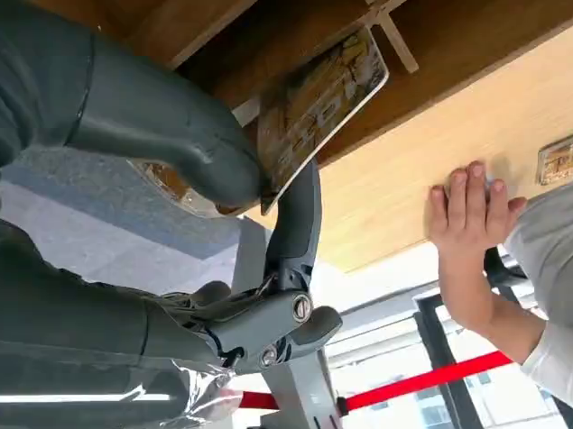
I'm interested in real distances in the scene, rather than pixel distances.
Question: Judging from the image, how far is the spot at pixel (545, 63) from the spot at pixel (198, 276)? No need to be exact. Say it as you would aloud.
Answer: two hundred fifteen centimetres

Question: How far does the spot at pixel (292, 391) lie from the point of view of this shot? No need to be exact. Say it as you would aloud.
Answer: one hundred sixteen centimetres

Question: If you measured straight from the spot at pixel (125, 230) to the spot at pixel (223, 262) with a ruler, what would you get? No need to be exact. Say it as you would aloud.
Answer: sixty-two centimetres

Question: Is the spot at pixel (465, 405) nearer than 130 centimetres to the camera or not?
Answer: no

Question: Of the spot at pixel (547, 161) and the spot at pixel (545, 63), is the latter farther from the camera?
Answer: no

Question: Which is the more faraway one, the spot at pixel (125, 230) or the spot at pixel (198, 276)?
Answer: the spot at pixel (198, 276)

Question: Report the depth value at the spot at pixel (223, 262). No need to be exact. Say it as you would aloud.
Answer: two hundred twenty-one centimetres

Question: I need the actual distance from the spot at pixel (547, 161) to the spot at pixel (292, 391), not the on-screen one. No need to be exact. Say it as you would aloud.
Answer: ninety-six centimetres

